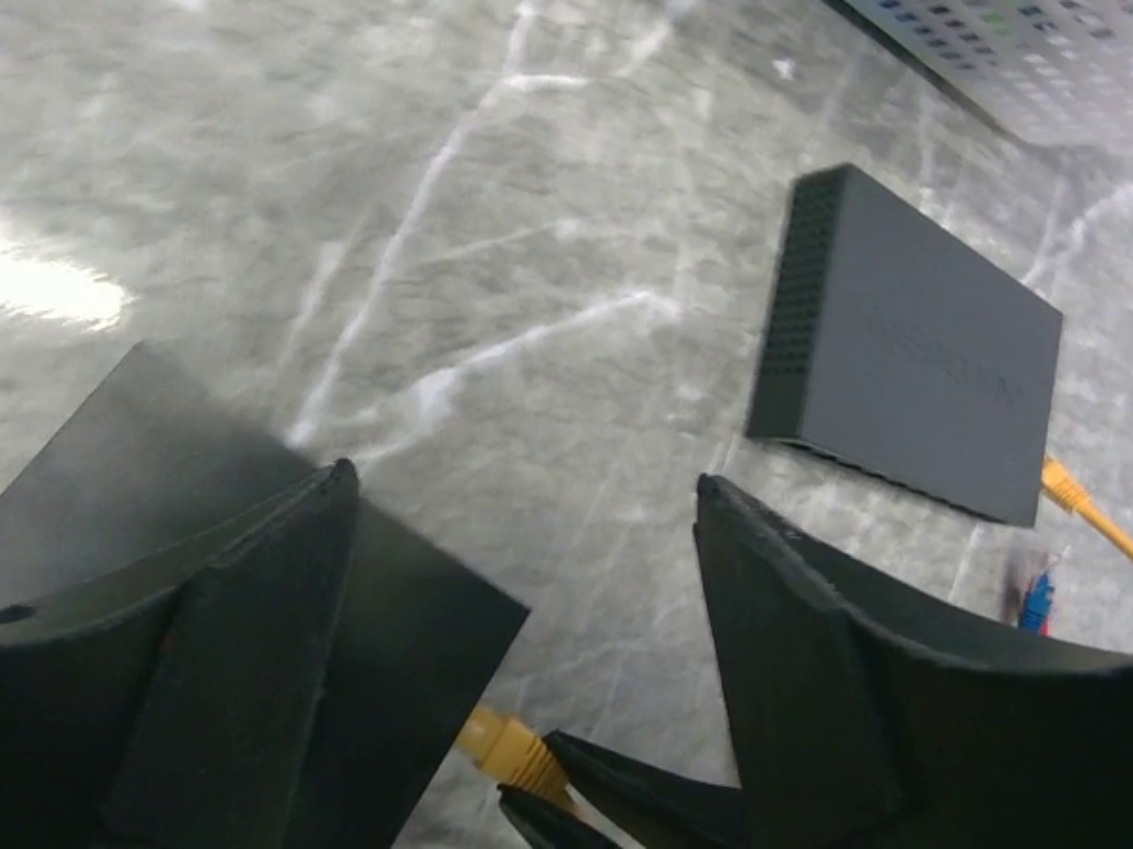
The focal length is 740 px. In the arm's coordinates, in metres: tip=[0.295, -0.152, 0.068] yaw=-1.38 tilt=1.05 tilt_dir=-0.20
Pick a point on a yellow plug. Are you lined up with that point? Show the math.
Yellow plug: at (506, 749)
Going straight down, the gripper lands at: (412, 474)
Error right in the image ≈ 0.009 m
Error up in the image ≈ -0.061 m
Image right, in the arm's axes = (cos(yaw), sin(yaw)) = (cos(-1.38), sin(-1.38)) = (0.190, -0.982)
Image up, in the arm's axes = (-sin(yaw), cos(yaw)) = (0.982, 0.190)
Move = error right × image right + error up × image up = 0.009 × (0.190, -0.982) + (-0.061) × (0.982, 0.190) = (-0.058, -0.020) m
Goal = tip + move = (0.295, -0.152) + (-0.058, -0.020) = (0.237, -0.172) m
Length of the move = √((-0.058)² + (-0.020)²) = 0.061 m
Lined up (within 0.02 m)? 0.061 ≥ 0.02, so no
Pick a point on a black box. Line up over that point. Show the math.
Black box: at (906, 366)
Going straight down, the gripper lands at: (412, 474)
Error right in the image ≈ 0.177 m
Error up in the image ≈ 0.037 m
Image right, in the arm's axes = (cos(yaw), sin(yaw)) = (cos(-1.38), sin(-1.38)) = (0.190, -0.982)
Image up, in the arm's axes = (-sin(yaw), cos(yaw)) = (0.982, 0.190)
Move = error right × image right + error up × image up = 0.177 × (0.190, -0.982) + 0.037 × (0.982, 0.190) = (0.070, -0.167) m
Goal = tip + move = (0.295, -0.152) + (0.070, -0.167) = (0.365, -0.319) m
Length of the move = √(0.070² + (-0.167)²) = 0.181 m
Already lined up (within 0.02 m)? 0.181 ≥ 0.02, so no
